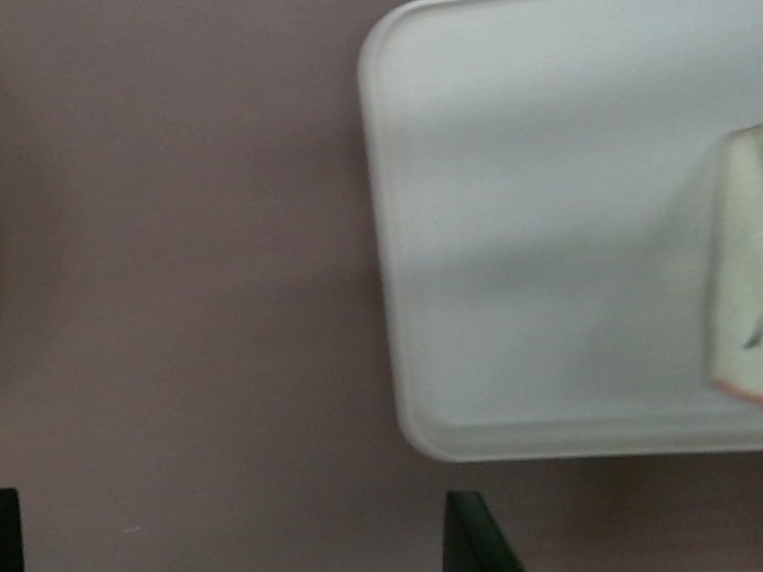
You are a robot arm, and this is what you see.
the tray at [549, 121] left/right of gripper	right
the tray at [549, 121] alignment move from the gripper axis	0.14 m to the right, then 0.09 m up
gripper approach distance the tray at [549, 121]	0.22 m
